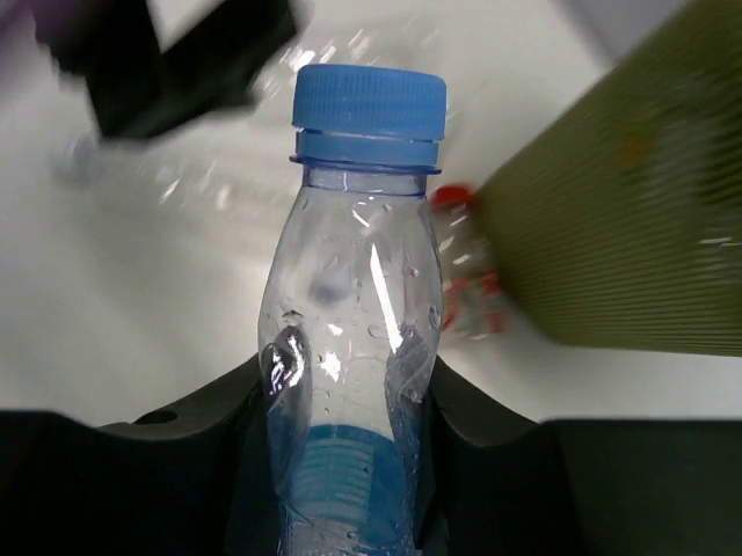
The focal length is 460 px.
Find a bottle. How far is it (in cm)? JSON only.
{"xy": [472, 292], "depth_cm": 39.9}
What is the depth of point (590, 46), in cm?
54.6
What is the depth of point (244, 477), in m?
0.078
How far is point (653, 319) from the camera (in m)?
0.322
